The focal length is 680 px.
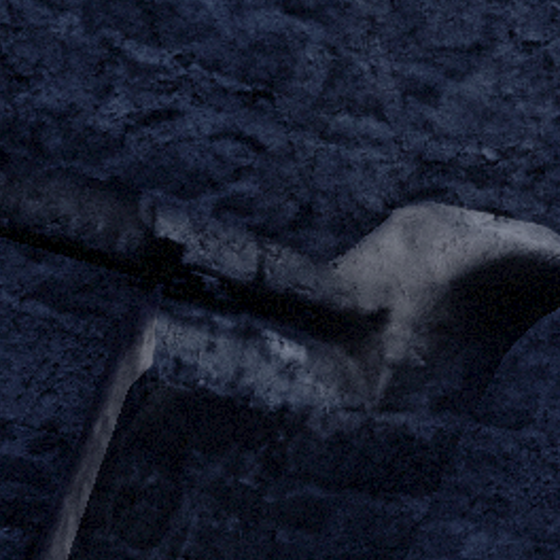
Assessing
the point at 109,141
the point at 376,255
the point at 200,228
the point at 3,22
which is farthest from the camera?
the point at 376,255

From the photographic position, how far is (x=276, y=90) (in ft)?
7.84

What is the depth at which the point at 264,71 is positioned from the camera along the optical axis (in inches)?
92.7

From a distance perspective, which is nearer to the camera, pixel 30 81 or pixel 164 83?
pixel 30 81

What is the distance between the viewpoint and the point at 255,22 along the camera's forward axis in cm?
230

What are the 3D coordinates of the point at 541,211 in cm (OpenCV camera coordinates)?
(94, -27, 283)

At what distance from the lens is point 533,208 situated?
282 centimetres

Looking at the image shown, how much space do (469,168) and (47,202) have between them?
1.55m

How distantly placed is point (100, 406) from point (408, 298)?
1.14 m

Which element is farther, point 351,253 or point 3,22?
point 351,253

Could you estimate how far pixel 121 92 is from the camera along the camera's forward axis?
2.21 m

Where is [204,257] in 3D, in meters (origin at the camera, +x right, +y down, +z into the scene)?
(-0.27, -0.08, 2.32)

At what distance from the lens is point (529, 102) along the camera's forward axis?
2.69 meters

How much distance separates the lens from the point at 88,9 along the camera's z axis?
2.08m

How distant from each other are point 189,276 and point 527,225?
3.85 ft

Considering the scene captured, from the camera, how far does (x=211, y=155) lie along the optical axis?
238 centimetres

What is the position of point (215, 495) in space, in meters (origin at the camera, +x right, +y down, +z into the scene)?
(-0.24, 0.74, 2.39)

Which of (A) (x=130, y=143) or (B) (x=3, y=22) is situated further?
(A) (x=130, y=143)

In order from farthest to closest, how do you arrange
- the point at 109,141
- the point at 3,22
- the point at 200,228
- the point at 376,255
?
the point at 376,255, the point at 200,228, the point at 109,141, the point at 3,22

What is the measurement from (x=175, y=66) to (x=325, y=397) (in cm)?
125

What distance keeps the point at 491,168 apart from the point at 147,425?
156cm

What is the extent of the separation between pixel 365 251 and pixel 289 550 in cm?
111

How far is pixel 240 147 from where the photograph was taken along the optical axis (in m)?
2.41
